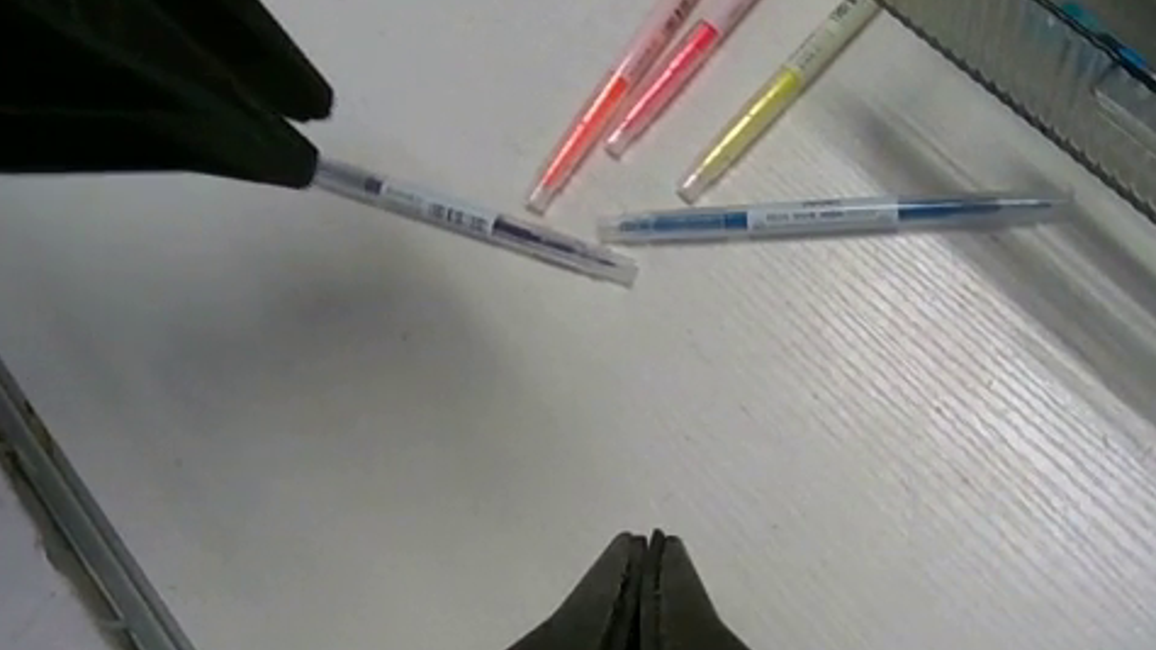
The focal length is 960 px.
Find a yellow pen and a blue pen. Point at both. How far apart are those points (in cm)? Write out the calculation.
Yellow pen: pixel (826, 42), depth ~ 31.5 cm
Blue pen: pixel (957, 213), depth ~ 29.8 cm
Offset in the image plane ~ 7.2 cm
Depth offset = 31.5 - 29.8 = 1.7 cm
Straight-line distance = sqrt(offset in the image plane**2 + depth offset**2) = sqrt(7.2**2 + 1.7**2) = 7.4 cm
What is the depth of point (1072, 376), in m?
0.288
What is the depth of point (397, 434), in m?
0.338
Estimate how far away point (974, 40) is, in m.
0.236
